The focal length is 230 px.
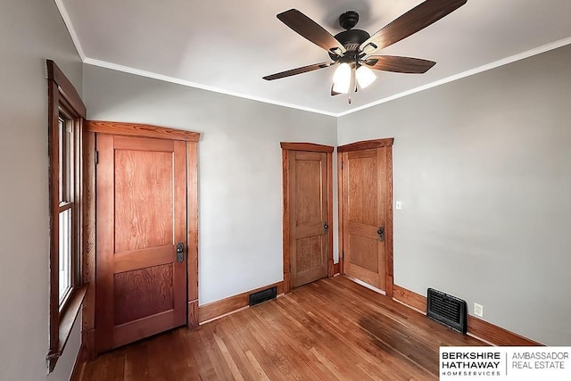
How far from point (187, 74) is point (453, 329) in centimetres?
382

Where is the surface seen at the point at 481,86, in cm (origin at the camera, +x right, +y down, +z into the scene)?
(193, -102, 230)

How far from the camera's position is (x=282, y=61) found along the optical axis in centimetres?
209

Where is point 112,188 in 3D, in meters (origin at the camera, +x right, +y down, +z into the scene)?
(-1.60, -0.02, 2.16)

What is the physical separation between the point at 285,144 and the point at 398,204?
1.70 metres

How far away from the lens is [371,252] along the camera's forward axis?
135 inches

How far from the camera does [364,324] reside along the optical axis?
2570 millimetres

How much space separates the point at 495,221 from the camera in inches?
87.9

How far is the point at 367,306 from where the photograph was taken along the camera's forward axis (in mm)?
2936

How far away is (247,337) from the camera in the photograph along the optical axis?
238 centimetres

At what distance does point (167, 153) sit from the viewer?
7.92 ft

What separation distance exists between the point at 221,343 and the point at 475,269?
8.69ft

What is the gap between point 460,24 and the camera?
5.30 ft

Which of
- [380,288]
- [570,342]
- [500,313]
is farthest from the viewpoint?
[380,288]

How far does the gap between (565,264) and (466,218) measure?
0.73 metres

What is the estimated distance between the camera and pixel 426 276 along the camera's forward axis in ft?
9.09

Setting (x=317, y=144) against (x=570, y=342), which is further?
(x=317, y=144)

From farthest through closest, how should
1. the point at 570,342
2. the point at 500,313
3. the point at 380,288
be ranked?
the point at 380,288, the point at 500,313, the point at 570,342

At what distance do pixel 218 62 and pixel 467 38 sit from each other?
2.05m

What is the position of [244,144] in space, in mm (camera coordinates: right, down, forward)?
(-509, -571, 2928)

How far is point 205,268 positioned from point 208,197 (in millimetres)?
799

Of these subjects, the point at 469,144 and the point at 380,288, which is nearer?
the point at 469,144

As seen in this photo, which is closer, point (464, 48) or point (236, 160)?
point (464, 48)
